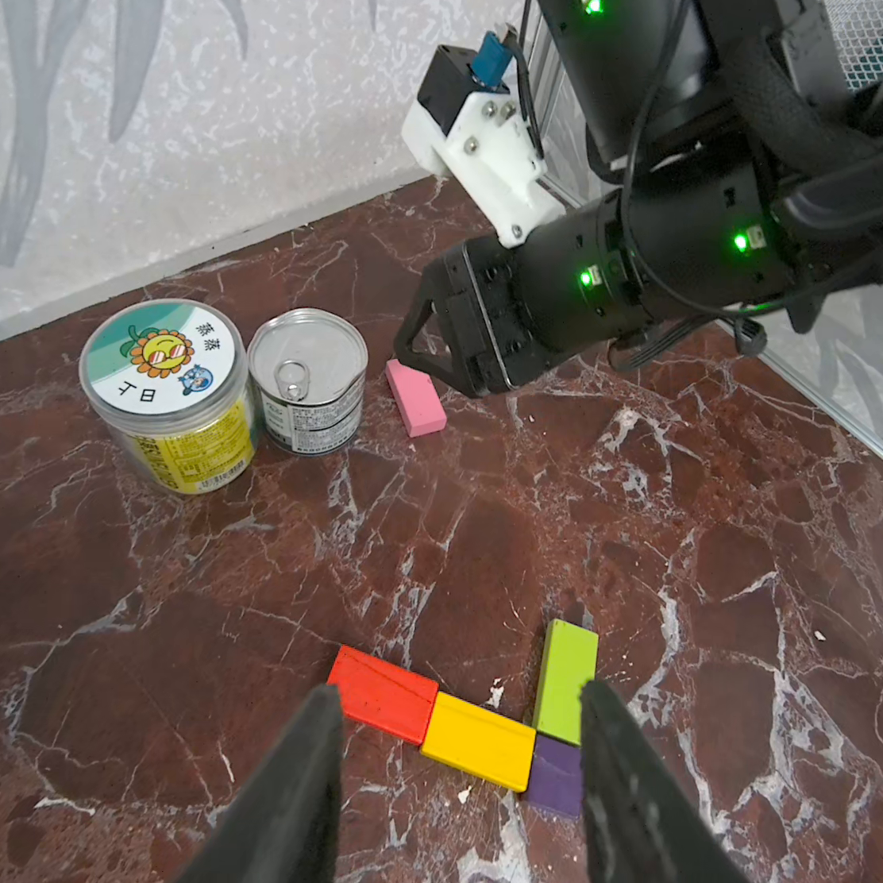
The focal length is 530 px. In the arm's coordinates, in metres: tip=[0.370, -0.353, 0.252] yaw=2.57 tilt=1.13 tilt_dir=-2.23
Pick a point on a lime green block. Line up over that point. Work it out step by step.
Lime green block: at (568, 665)
Where the gripper would land: (377, 800)
Offset right in the picture ≈ 0.108 m
Offset up in the picture ≈ 0.063 m
Picture right, in the arm's axes = (cos(yaw), sin(yaw)) = (cos(2.57), sin(2.57)) = (-0.841, 0.541)
Picture up, in the arm's axes = (-sin(yaw), cos(yaw)) = (-0.541, -0.841)
Move = offset right * picture right + offset up * picture up = 0.108 * (-0.841, 0.541) + 0.063 * (-0.541, -0.841) = (-0.125, 0.005) m
New position = tip + move = (0.370, -0.353) + (-0.125, 0.005) = (0.245, -0.348) m
Distance to move = sqrt((-0.125)^2 + 0.005^2) = 0.125 m
Lined up before moving (within 0.02 m)? 0.125 >= 0.02, so no
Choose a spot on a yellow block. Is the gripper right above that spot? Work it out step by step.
Yellow block: at (473, 738)
Where the gripper would land: (377, 800)
Offset right in the picture ≈ 0.049 m
Offset up in the picture ≈ 0.026 m
Picture right, in the arm's axes = (cos(yaw), sin(yaw)) = (cos(2.57), sin(2.57)) = (-0.841, 0.541)
Picture up, in the arm's axes = (-sin(yaw), cos(yaw)) = (-0.541, -0.841)
Move = offset right * picture right + offset up * picture up = 0.049 * (-0.841, 0.541) + 0.026 * (-0.541, -0.841) = (-0.055, 0.005) m
New position = tip + move = (0.370, -0.353) + (-0.055, 0.005) = (0.315, -0.348) m
Distance to move = sqrt((-0.055)^2 + 0.005^2) = 0.055 m
Lined up (within 0.02 m)? 0.055 >= 0.02, so no
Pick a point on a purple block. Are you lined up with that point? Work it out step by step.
Purple block: at (553, 792)
Where the gripper would land: (377, 800)
Offset right in the picture ≈ 0.092 m
Offset up in the picture ≈ 0.002 m
Picture right, in the arm's axes = (cos(yaw), sin(yaw)) = (cos(2.57), sin(2.57)) = (-0.841, 0.541)
Picture up, in the arm's axes = (-sin(yaw), cos(yaw)) = (-0.541, -0.841)
Move = offset right * picture right + offset up * picture up = 0.092 * (-0.841, 0.541) + 0.002 * (-0.541, -0.841) = (-0.078, 0.048) m
New position = tip + move = (0.370, -0.353) + (-0.078, 0.048) = (0.292, -0.305) m
Distance to move = sqrt((-0.078)^2 + 0.048^2) = 0.092 m
Lined up (within 0.02 m)? 0.092 >= 0.02, so no
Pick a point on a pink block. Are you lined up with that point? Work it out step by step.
Pink block: at (414, 395)
Where the gripper would land: (377, 800)
Offset right in the picture ≈ 0.006 m
Offset up in the picture ≈ 0.239 m
Picture right, in the arm's axes = (cos(yaw), sin(yaw)) = (cos(2.57), sin(2.57)) = (-0.841, 0.541)
Picture up, in the arm's axes = (-sin(yaw), cos(yaw)) = (-0.541, -0.841)
Move = offset right * picture right + offset up * picture up = 0.006 * (-0.841, 0.541) + 0.239 * (-0.541, -0.841) = (-0.134, -0.198) m
New position = tip + move = (0.370, -0.353) + (-0.134, -0.198) = (0.236, -0.551) m
Distance to move = sqrt((-0.134)^2 + (-0.198)^2) = 0.239 m
Lined up (within 0.02 m)? 0.239 >= 0.02, so no
